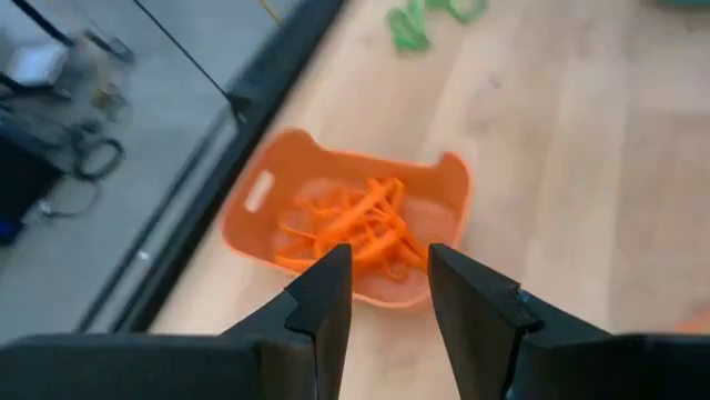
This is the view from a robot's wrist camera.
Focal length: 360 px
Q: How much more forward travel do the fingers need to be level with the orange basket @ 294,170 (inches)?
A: 7.2in
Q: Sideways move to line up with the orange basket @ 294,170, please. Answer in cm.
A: 6.1cm to the left
